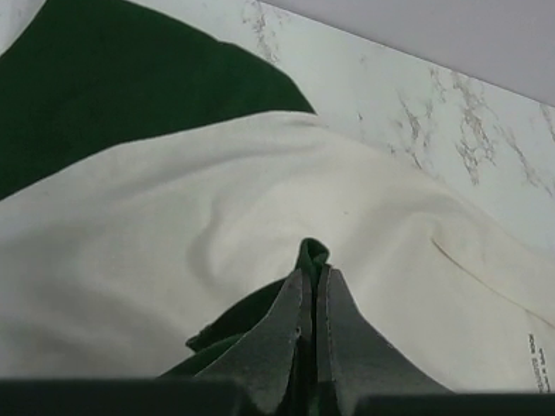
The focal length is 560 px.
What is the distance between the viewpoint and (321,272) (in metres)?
0.138

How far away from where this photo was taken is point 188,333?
365 millimetres

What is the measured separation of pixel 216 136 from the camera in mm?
387

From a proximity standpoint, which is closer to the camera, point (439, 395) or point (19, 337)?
point (439, 395)

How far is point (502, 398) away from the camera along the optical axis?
0.032 meters

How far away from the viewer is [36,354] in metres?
0.318

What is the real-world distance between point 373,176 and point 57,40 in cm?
26.7

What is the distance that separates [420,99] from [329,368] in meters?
0.521

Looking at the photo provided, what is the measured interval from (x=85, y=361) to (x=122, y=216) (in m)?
0.093

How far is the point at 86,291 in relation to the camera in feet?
1.121

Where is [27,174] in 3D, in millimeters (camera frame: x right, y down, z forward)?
(-144, -19, 331)

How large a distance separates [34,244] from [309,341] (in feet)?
0.919

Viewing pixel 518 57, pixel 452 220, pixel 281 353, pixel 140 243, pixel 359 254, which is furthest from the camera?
pixel 518 57

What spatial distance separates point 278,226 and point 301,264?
273 mm

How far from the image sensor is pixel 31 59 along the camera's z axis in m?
0.356

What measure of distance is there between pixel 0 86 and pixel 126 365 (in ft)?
0.605

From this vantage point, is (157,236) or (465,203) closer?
(157,236)

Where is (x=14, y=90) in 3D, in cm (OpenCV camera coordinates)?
(-15.8, -7.1, 34.6)

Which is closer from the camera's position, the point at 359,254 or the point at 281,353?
the point at 281,353

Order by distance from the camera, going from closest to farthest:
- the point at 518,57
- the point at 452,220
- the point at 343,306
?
1. the point at 343,306
2. the point at 452,220
3. the point at 518,57

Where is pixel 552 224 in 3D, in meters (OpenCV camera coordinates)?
(0.325, 0.020, 0.628)

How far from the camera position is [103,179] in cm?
36.1

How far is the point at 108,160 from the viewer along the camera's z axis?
0.359 m
